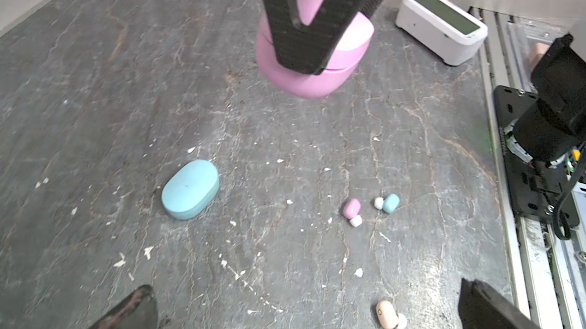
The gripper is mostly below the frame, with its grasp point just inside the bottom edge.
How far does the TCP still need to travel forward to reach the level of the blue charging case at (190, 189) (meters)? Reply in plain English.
For the fingertips to be even with the blue charging case at (190, 189), the arm must advance 0.190 m.

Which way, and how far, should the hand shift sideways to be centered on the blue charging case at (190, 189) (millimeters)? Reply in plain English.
The lateral move that lines the hand up with the blue charging case at (190, 189) is 119 mm left.

